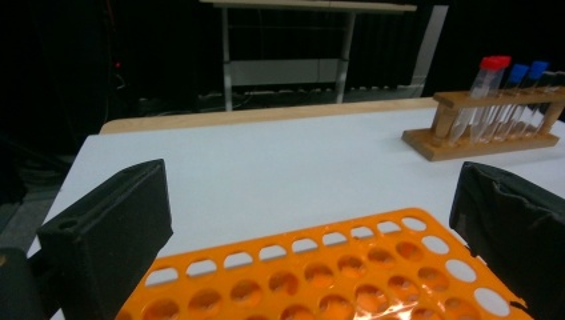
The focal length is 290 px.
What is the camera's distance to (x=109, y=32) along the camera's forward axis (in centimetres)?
171.4

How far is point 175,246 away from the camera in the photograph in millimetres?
250

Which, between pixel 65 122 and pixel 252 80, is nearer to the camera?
pixel 65 122

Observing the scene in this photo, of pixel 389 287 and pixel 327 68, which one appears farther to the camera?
pixel 327 68

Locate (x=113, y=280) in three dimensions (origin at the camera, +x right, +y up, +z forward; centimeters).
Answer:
(-3.8, -2.7, 6.4)

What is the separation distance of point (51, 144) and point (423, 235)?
5.014ft

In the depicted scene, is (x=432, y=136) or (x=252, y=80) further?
(x=252, y=80)

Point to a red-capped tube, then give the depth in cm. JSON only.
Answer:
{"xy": [487, 91], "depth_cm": 36.5}

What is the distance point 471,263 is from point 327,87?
7.707ft

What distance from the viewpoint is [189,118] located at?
0.519 meters

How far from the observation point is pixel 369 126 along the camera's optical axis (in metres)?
0.481

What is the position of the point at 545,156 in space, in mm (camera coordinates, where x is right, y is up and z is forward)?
(385, 6, 420)

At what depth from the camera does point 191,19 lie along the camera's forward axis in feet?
4.845

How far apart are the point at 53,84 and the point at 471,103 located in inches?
56.89

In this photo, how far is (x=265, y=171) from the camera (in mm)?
353

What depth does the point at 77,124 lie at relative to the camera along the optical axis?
4.187 feet

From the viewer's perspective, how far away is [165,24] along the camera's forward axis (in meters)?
1.545

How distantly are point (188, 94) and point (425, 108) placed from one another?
1447 millimetres
